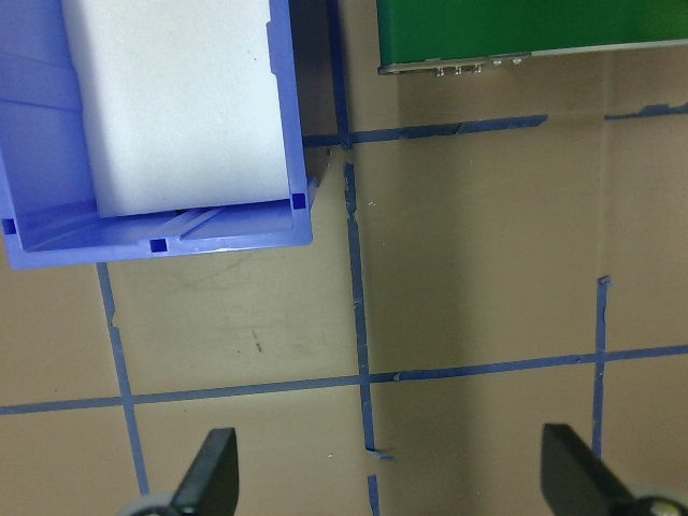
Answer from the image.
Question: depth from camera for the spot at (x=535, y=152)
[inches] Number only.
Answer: 17.8

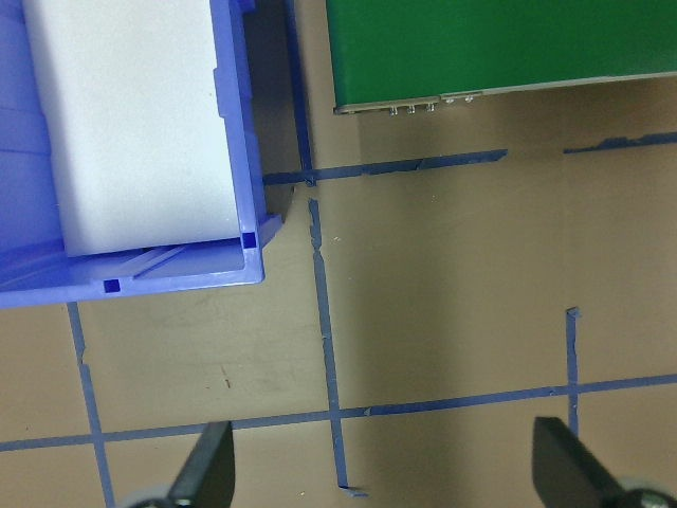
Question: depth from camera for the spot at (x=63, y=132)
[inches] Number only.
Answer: 16.1

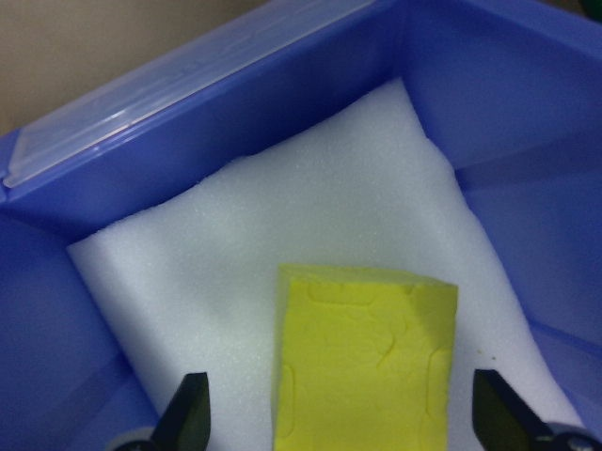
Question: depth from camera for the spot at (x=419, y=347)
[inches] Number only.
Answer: 5.5

